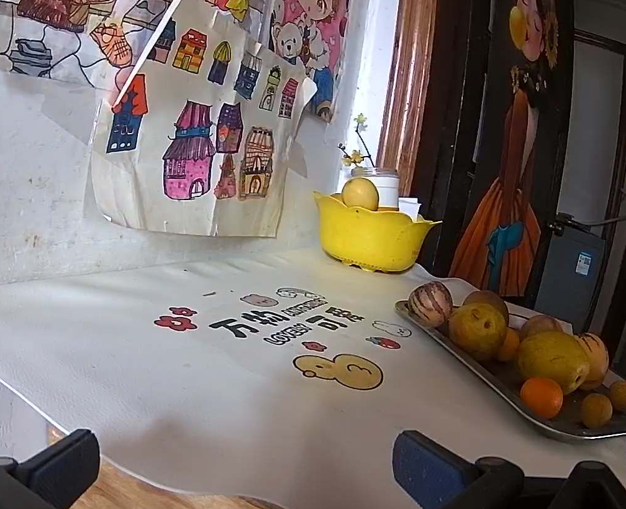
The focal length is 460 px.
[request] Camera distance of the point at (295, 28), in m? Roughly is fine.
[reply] It's roughly 0.64 m from the lens.
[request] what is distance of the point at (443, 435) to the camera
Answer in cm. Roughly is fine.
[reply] The depth is 24 cm.
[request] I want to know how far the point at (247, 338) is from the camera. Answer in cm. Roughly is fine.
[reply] Roughly 33 cm from the viewpoint.
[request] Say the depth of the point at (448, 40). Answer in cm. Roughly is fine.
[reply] 91 cm.
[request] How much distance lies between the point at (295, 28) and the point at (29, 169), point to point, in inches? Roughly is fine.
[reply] That's roughly 18 in.
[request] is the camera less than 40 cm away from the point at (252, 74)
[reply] No
